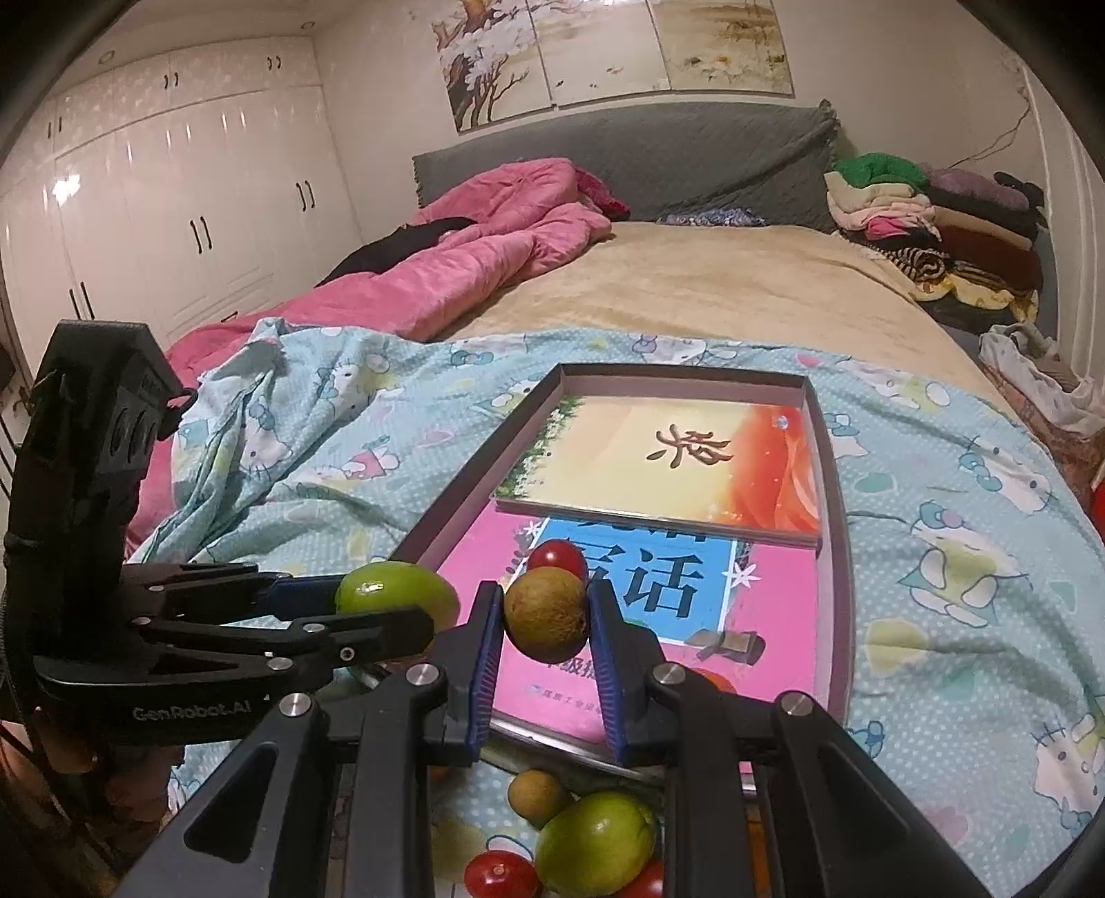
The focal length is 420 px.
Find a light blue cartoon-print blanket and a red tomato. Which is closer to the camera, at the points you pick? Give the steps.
Light blue cartoon-print blanket: pixel (312, 450), depth ≈ 39.4 cm
Red tomato: pixel (554, 553), depth ≈ 20.3 cm
Compare the depths: 20.3 < 39.4
Closer: red tomato
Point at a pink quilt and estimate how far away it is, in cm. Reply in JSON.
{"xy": [454, 282], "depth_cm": 65.5}
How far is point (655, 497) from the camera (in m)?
0.25
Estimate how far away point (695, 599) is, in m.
0.20
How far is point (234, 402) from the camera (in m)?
0.35
